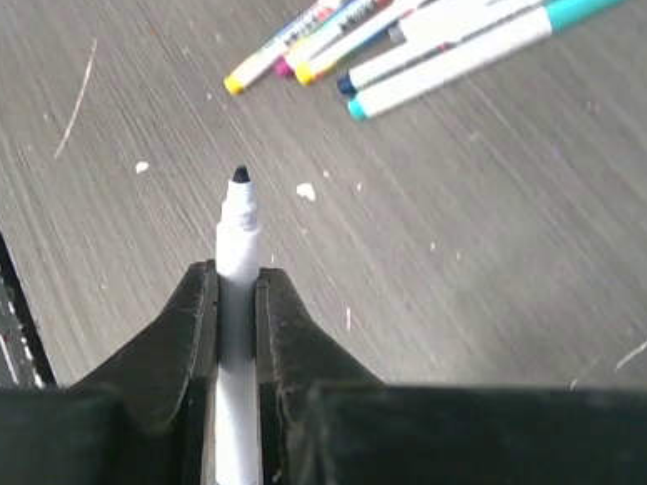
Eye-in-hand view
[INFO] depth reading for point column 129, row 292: 361 millimeters
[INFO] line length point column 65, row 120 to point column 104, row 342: 144 millimeters
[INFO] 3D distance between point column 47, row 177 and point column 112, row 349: 121 millimeters
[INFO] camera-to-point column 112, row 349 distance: 362 millimeters
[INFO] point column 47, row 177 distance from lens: 398 millimeters
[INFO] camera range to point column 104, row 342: 364 millimeters
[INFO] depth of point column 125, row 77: 380 millimeters
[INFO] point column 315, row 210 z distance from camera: 320 millimeters
